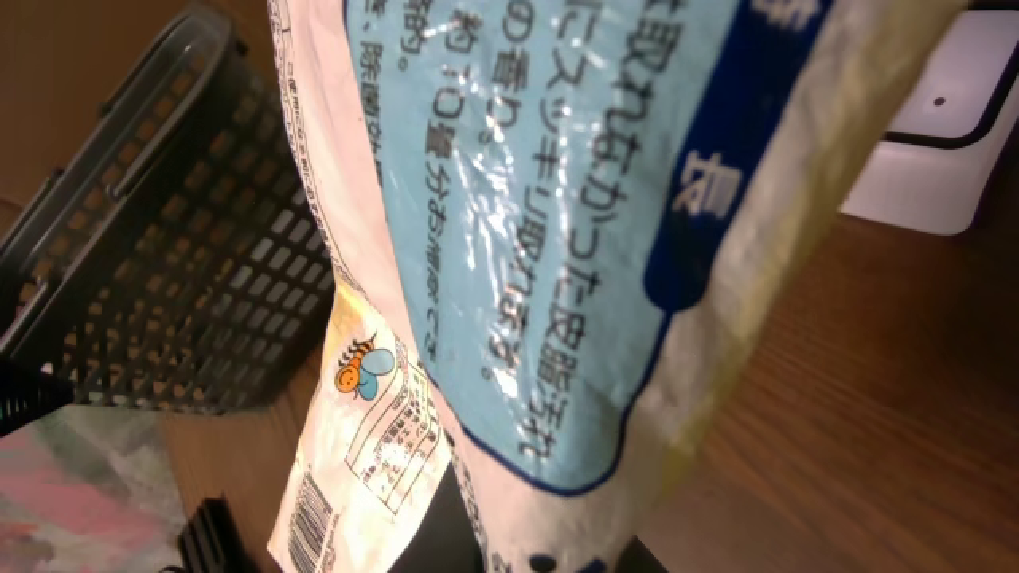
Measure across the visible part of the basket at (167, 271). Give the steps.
True span ≈ 41.0 cm
Opposite edges: (138, 63), (171, 409)
Span in pixels = √((171 − 138)² + (409 − 63)²) = 348 px
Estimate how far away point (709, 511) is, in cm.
34.0
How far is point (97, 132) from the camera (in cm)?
61.7
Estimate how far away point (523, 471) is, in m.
0.067
